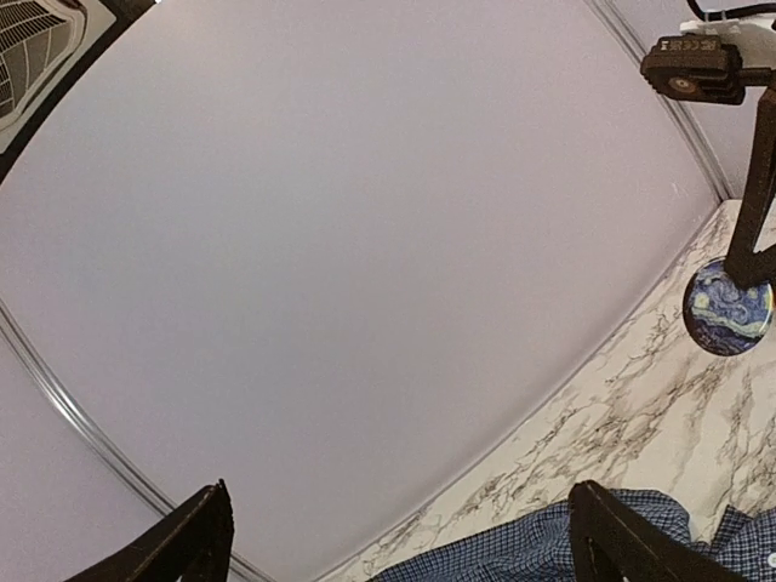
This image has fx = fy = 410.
(1) vertical offset of the garment near 542,546 from the tool axis in the tool frame?
A: up: 28.1cm
B: down: 28.1cm
Solution: B
(2) Given the gripper's current pointing direction, how far ahead of the fingertips is the garment near 542,546?
A: 7.7cm
B: 14.6cm
Solution: B
(3) Does the garment near 542,546 lie left or right of the jaws?
A: left
B: right
Solution: B
